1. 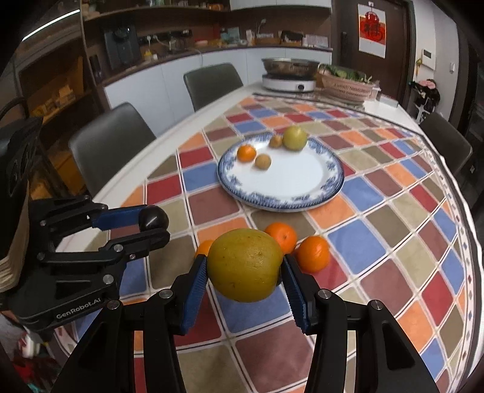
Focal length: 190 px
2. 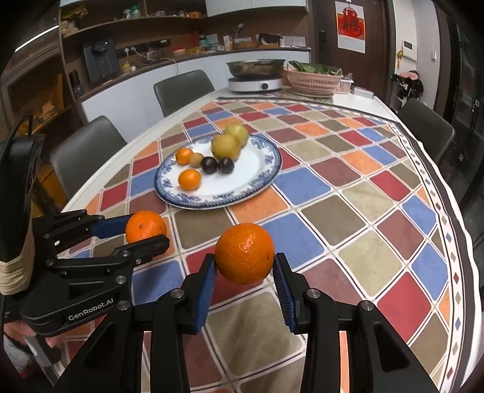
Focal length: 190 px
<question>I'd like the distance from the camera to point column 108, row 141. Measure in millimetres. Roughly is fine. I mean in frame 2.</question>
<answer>658</answer>
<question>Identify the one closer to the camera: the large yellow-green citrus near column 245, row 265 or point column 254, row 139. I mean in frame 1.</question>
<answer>large yellow-green citrus near column 245, row 265</answer>
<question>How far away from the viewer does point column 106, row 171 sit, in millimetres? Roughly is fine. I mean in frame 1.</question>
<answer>612</answer>
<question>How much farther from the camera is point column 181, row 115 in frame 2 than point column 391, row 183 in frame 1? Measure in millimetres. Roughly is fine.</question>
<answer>294</answer>
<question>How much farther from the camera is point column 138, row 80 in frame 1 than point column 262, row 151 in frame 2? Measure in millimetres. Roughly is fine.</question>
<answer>383</answer>
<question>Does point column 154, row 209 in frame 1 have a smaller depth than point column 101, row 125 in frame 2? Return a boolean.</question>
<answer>true</answer>
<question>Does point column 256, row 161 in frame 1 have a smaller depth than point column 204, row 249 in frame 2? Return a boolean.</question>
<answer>false</answer>
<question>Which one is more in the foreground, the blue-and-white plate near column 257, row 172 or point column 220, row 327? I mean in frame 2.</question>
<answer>point column 220, row 327</answer>
